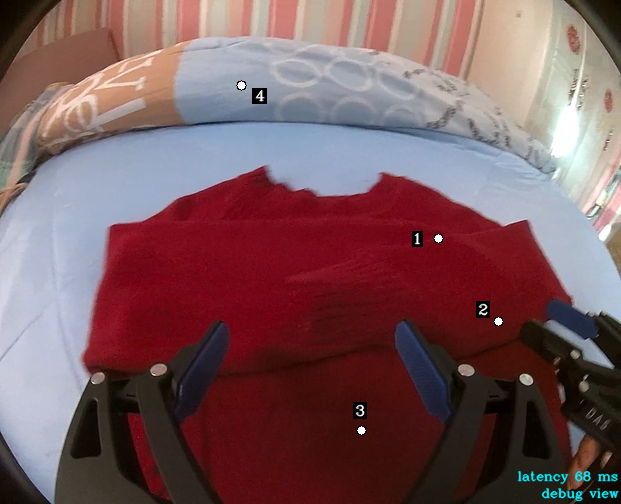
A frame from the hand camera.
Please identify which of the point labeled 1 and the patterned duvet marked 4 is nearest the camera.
That would be the point labeled 1.
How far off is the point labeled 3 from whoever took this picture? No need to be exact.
11 cm, roughly.
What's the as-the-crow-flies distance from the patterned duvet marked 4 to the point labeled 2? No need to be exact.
They're about 49 cm apart.
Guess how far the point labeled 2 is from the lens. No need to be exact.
Somewhere near 14 cm.
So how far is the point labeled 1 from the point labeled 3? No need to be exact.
approx 16 cm
